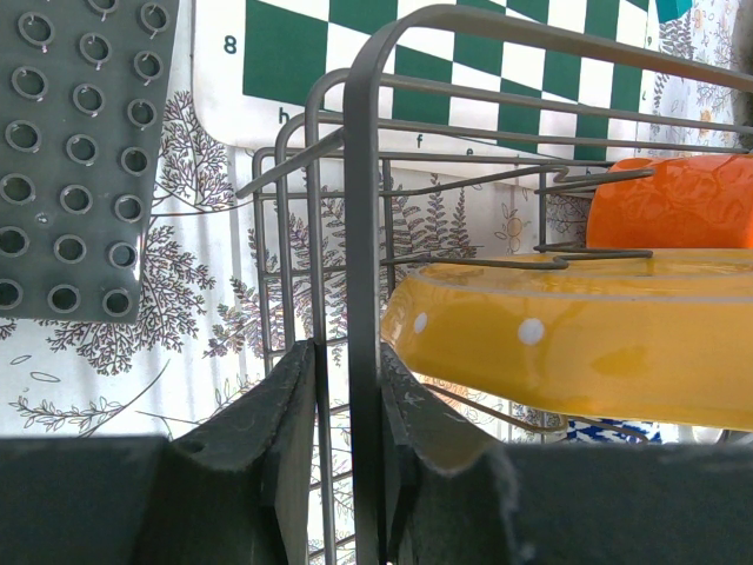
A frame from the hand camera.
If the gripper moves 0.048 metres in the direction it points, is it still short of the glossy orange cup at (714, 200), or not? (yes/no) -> Yes.
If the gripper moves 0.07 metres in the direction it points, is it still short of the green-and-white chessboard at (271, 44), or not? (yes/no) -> Yes.
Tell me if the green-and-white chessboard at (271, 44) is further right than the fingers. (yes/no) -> No.
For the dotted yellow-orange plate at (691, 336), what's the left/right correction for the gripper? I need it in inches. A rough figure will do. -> 3 inches right.
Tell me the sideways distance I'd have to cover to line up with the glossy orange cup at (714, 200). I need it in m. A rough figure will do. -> 0.19 metres right.
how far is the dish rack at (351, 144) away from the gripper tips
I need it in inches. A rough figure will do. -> About 3 inches.
